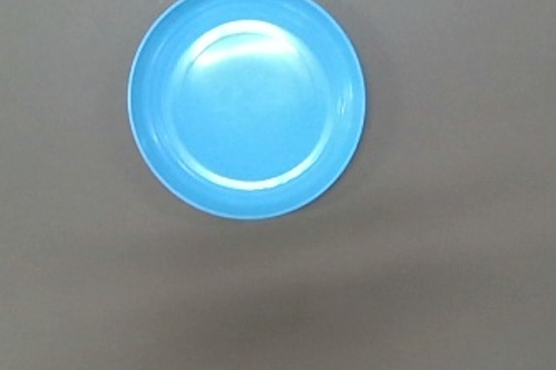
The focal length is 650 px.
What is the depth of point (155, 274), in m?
0.584
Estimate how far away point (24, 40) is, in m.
0.548
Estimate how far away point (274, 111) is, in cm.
55.2
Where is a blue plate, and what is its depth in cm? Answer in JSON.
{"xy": [244, 80], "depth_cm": 54.8}
